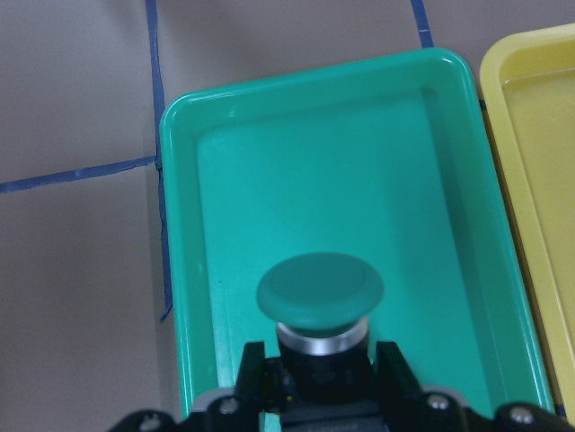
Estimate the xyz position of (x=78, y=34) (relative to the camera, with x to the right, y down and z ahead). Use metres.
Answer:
(-0.201, -0.173, 0.397)

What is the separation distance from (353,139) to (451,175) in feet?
0.27

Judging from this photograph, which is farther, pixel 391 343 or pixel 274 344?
pixel 274 344

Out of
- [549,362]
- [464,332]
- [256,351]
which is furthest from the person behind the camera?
[464,332]

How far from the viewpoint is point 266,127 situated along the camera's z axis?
0.36 metres

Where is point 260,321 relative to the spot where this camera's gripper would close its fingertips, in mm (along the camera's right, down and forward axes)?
(-35, 25, 168)

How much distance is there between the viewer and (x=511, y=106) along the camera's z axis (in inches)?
13.27

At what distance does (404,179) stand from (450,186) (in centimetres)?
3.6

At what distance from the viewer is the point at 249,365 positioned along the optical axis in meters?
0.14

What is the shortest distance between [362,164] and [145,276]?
20.2 centimetres

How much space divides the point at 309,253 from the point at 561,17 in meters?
0.29

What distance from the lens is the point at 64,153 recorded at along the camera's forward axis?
1.230ft

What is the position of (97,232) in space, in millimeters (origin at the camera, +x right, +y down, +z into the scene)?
(-164, 14, 357)

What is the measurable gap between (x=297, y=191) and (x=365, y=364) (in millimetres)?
223

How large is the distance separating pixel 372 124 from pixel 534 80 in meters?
0.14

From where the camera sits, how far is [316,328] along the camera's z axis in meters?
0.12

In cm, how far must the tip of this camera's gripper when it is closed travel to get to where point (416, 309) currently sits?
17.8

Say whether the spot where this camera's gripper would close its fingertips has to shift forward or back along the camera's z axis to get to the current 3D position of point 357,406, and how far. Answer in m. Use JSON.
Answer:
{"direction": "back", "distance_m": 0.044}

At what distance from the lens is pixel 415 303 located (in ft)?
1.04

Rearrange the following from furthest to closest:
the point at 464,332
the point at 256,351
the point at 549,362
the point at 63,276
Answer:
the point at 63,276
the point at 464,332
the point at 549,362
the point at 256,351

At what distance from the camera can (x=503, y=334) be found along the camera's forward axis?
0.30 m

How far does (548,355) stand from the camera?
27.7 cm

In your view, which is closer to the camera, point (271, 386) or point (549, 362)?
point (271, 386)

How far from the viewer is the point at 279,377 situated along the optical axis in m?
0.13

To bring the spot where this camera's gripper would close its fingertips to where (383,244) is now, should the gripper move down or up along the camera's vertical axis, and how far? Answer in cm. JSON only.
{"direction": "up", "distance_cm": 3.5}

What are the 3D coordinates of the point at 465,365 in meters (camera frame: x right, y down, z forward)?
(0.129, 0.109, 0.305)

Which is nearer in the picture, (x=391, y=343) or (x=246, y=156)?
(x=391, y=343)
